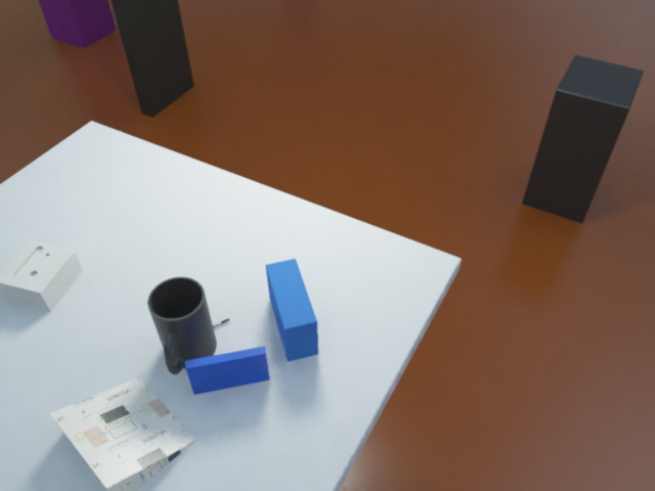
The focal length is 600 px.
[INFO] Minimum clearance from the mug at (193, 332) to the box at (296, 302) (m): 0.088
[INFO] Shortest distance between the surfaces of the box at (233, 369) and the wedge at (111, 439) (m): 0.036
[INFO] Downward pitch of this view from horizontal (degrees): 46
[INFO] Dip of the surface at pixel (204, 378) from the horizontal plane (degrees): 90
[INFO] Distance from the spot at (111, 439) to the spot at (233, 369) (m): 0.163
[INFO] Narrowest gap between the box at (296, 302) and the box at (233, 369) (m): 0.029
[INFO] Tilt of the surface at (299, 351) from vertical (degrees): 0
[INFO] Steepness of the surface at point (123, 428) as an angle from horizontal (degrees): 24
